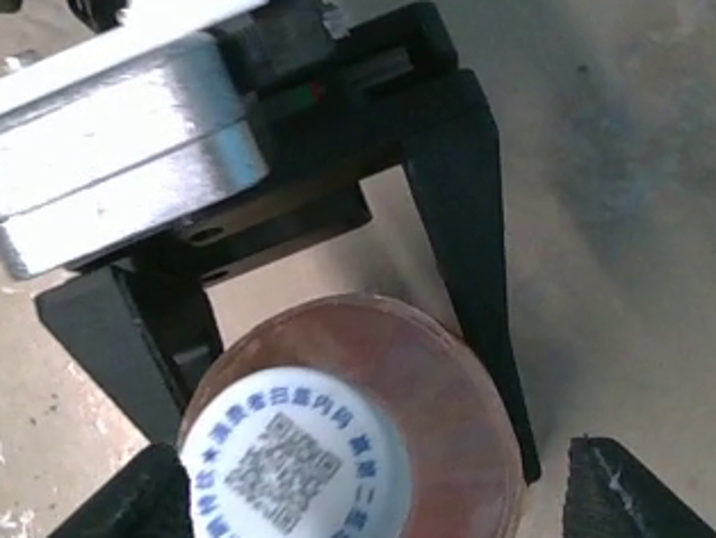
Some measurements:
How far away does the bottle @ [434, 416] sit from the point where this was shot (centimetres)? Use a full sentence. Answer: The estimated depth of the bottle @ [434, 416] from the camera is 16.2 cm.
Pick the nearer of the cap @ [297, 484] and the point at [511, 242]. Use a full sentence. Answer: In the comparison between the cap @ [297, 484] and the point at [511, 242], the closer to the camera is the cap @ [297, 484].
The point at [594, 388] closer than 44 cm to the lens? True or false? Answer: True.
